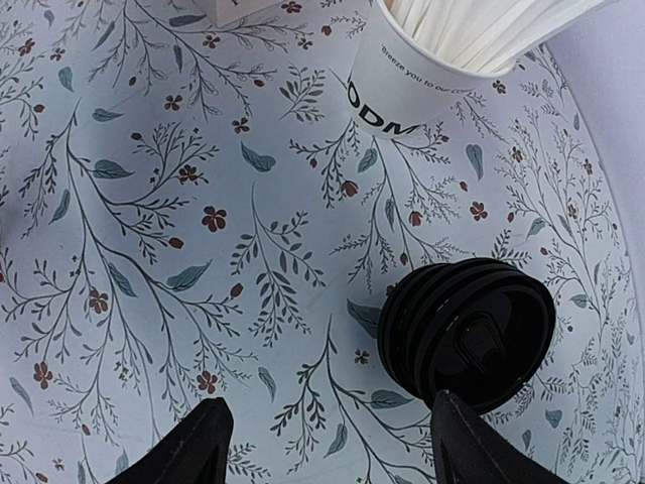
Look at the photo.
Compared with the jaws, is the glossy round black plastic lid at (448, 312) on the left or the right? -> Right, judging by the image.
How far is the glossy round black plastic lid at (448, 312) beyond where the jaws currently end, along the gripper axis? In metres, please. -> Approximately 0.060 m.
